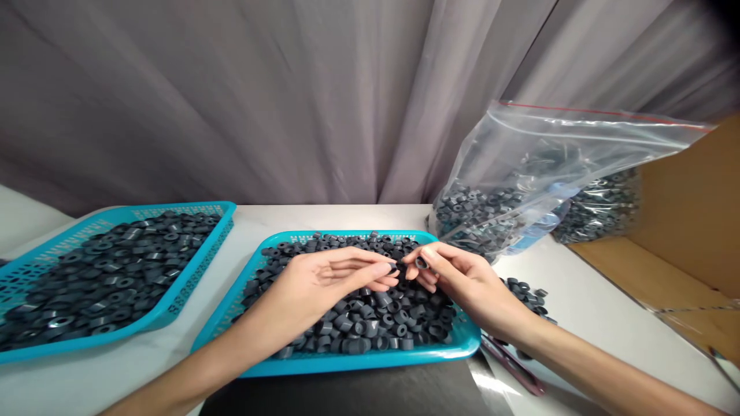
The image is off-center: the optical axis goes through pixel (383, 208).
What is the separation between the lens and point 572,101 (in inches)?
11.70

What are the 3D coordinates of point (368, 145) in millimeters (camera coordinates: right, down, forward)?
(-28, -156, 344)

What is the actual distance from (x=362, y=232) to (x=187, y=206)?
35.4 cm

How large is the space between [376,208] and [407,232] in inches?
7.58

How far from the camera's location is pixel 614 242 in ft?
1.24

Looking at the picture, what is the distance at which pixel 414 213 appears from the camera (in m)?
0.48

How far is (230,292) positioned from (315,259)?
0.15m

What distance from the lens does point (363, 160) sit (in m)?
0.37

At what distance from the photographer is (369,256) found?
0.18 meters

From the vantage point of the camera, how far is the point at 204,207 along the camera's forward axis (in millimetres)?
363

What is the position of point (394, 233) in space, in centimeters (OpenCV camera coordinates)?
(2.0, 5.8, 32.1)

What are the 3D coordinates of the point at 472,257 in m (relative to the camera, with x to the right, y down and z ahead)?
(0.096, 0.070, 0.199)

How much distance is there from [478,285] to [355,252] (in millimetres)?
126

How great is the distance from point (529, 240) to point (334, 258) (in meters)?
0.34

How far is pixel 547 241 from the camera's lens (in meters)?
0.41

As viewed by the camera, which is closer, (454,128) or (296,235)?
(296,235)

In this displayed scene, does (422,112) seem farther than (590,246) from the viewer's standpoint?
No

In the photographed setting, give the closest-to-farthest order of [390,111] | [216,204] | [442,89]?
[442,89], [390,111], [216,204]

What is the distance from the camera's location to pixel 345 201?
470 millimetres

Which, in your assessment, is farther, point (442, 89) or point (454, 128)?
point (454, 128)

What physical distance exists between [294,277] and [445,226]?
24.8cm

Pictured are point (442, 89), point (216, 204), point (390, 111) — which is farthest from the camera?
point (216, 204)

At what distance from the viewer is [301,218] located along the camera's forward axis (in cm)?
43.8
